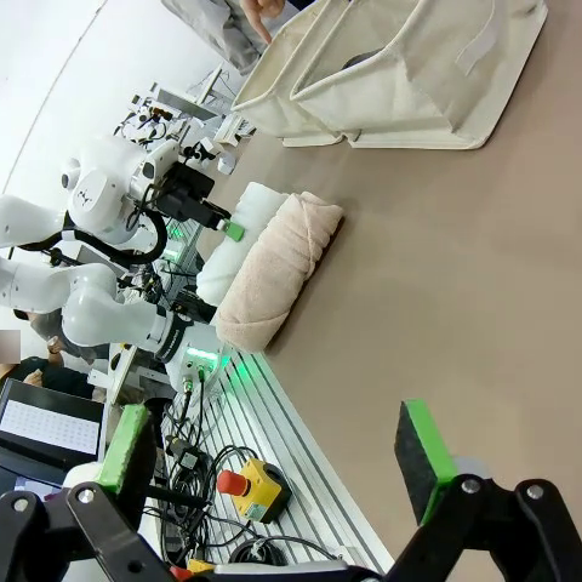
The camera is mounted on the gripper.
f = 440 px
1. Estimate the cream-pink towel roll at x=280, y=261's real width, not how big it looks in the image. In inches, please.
3.1 inches
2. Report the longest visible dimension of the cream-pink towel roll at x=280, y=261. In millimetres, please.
212 millimetres
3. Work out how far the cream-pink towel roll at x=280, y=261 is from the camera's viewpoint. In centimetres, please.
53.4 centimetres
